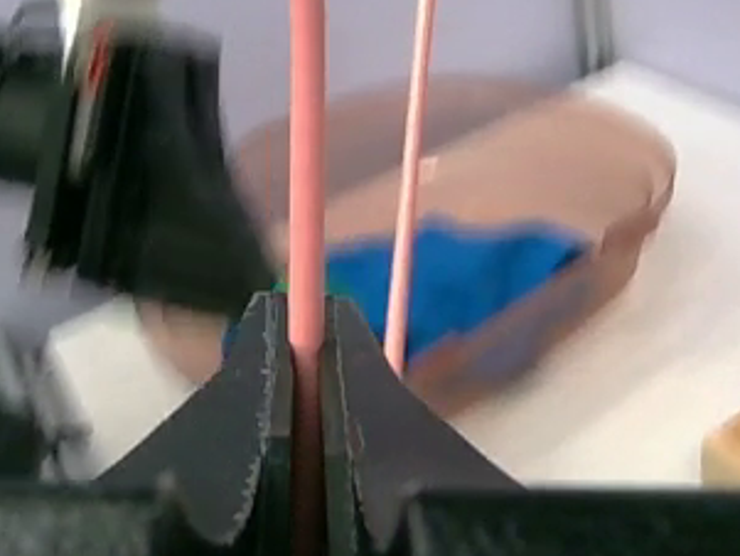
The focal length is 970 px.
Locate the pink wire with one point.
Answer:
(303, 87)

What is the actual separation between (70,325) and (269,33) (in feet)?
1.143

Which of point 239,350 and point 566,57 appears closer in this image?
point 239,350

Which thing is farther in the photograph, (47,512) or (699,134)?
(699,134)

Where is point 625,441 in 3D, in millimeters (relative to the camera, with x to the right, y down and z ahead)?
(181, 115, 705)

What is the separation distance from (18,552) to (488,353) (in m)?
0.624

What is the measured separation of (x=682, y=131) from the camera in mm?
1039

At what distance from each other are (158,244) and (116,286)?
0.080 ft

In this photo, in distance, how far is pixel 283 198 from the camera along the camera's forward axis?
2.939 ft

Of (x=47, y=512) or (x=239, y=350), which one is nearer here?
(x=47, y=512)

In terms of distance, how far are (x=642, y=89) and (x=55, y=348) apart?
2.245ft

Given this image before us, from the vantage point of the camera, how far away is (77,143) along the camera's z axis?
0.335 m

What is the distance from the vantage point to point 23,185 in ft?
1.192

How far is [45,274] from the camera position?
362 mm

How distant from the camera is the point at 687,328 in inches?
31.03

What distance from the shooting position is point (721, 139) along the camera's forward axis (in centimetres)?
100.5

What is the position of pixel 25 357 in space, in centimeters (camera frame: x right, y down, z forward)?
(-32.8, 7.6, 90.9)

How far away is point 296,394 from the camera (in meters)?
0.106
